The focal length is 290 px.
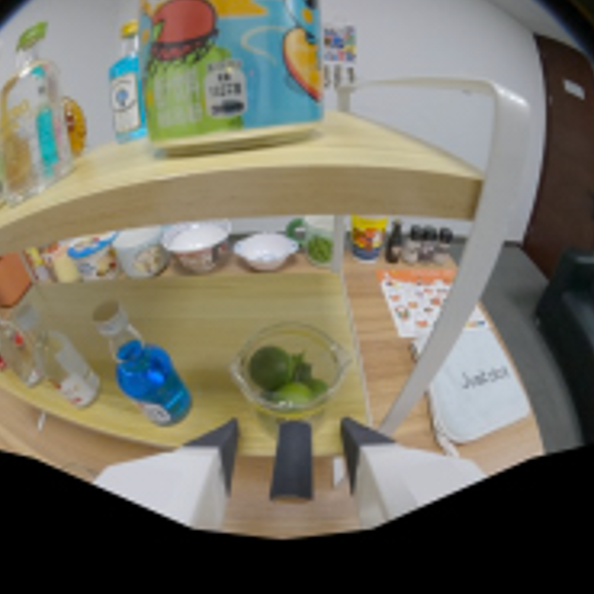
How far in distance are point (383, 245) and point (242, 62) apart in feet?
2.068

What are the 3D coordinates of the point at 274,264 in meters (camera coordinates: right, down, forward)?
(-0.045, -0.064, 0.557)

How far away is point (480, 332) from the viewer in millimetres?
419

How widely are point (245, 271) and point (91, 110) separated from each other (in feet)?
5.377

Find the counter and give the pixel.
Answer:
(390, 348)

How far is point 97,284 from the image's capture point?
0.299 m

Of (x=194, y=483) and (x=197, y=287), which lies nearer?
(x=194, y=483)

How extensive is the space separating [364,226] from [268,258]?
0.662 feet

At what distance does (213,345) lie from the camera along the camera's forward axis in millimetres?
232

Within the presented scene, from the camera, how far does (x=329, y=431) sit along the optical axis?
0.174 m

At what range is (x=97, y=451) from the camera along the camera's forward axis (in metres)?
0.272

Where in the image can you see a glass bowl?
[290, 367]

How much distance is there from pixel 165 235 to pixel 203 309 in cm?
35.9

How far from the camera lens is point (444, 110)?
145.1cm

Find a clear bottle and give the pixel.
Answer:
(56, 358)

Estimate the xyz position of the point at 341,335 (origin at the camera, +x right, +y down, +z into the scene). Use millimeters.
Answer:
(39, 33, 240)

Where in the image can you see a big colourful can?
[229, 30]

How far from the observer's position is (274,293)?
282mm

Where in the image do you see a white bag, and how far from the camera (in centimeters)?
(476, 383), 34.0 centimeters

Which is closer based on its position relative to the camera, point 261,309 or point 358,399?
point 358,399

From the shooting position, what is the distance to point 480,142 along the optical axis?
157.9 cm
